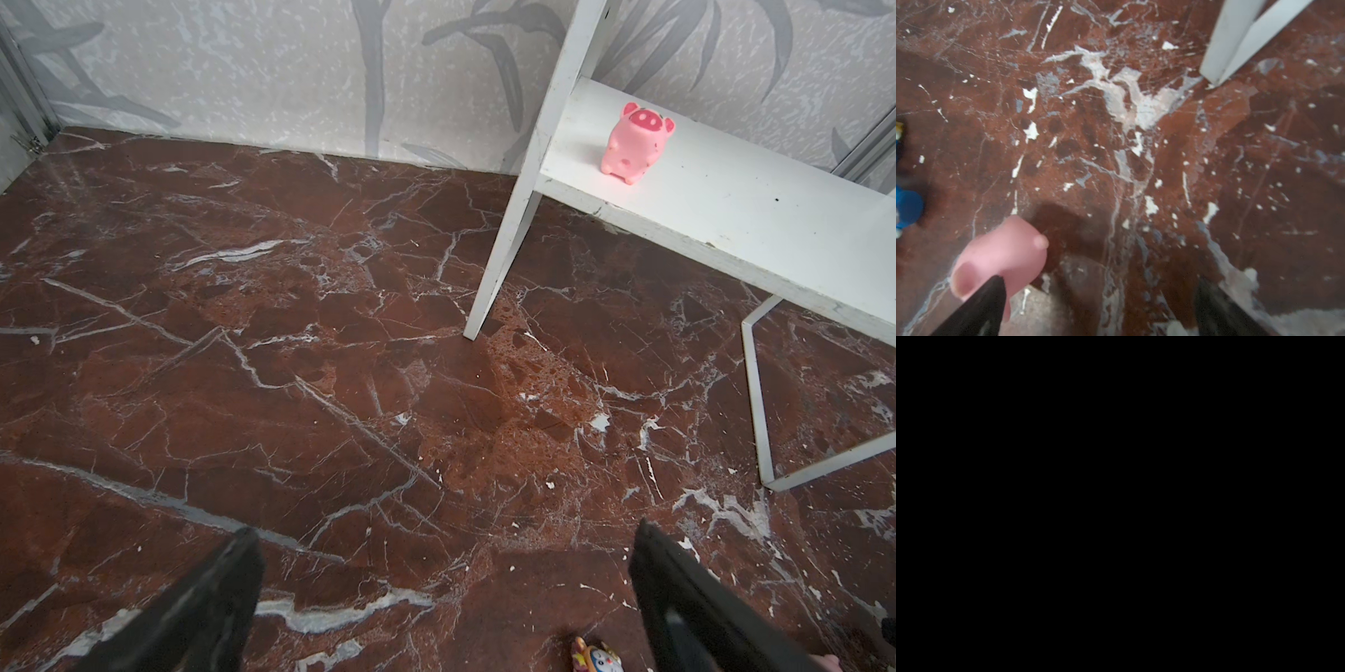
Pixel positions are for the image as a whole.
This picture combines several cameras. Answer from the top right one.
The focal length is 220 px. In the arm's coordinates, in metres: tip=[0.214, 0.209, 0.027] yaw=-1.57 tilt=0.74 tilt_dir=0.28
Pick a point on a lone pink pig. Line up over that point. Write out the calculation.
Lone pink pig: pixel (1000, 257)
Going straight down, the gripper lands at: (1103, 274)
Error right in the image ≈ -0.040 m
Error up in the image ≈ 0.011 m
Image right, in the arm's axes = (cos(yaw), sin(yaw)) = (cos(-1.57), sin(-1.57)) = (0.001, -1.000)
Image up, in the arm's axes = (-sin(yaw), cos(yaw)) = (1.000, 0.001)
Move = error right × image right + error up × image up = -0.040 × (0.001, -1.000) + 0.011 × (1.000, 0.001) = (0.011, 0.040) m
New position = tip + move = (0.214, 0.209) + (0.011, 0.040) = (0.225, 0.249) m
Length of the move = √(0.011² + 0.040²) = 0.041 m
Lined up before moving (within 0.02 m)? 0.041 ≥ 0.02, so no
